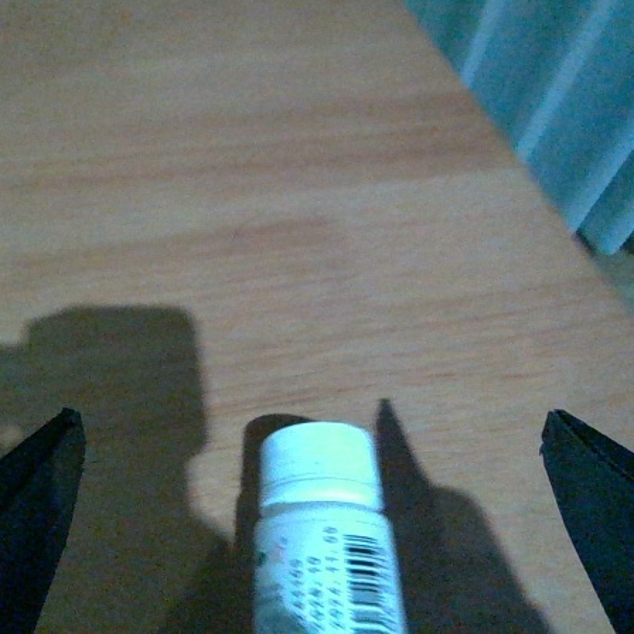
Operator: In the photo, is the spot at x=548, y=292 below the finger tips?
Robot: no
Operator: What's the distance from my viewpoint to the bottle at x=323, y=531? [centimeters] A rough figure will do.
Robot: 11 cm
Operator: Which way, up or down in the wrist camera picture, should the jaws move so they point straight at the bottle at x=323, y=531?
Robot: down
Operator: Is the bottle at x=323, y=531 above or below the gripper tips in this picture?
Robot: below
